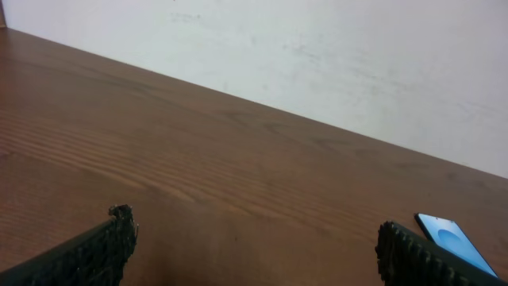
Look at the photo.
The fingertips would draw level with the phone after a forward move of 22.3 centimeters.
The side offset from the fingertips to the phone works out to 29.0 centimeters right.
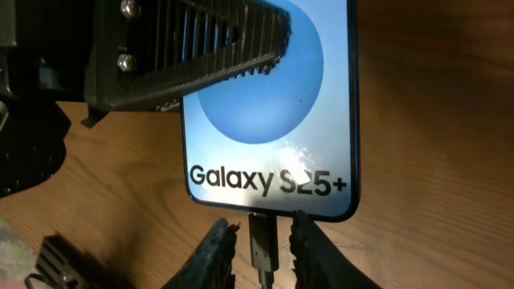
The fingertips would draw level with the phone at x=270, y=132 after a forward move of 1.6 centimeters.
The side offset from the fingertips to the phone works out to 0.6 centimeters right.
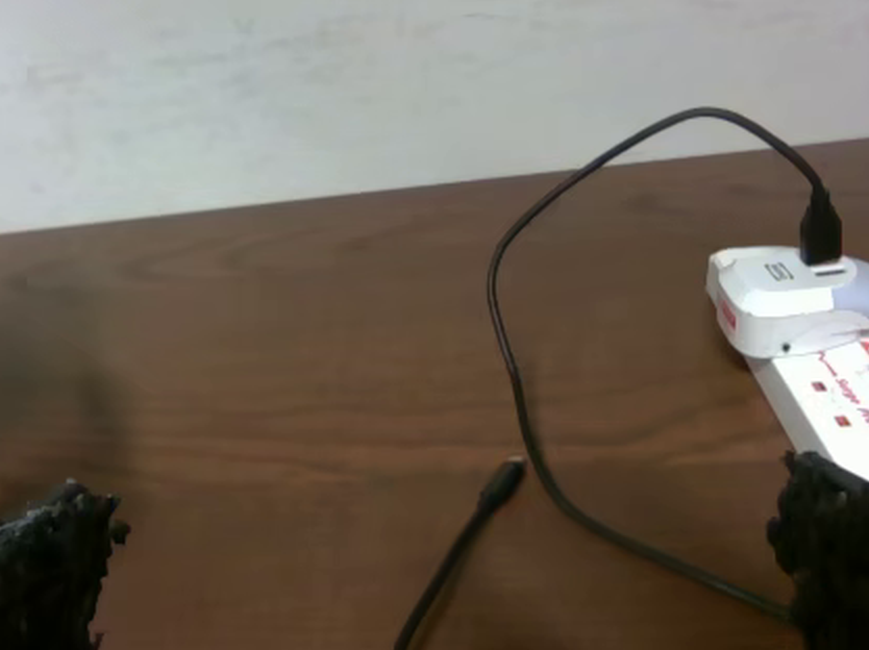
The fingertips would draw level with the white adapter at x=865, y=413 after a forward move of 16.4 centimeters.
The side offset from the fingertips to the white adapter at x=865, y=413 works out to 18.5 centimeters right.
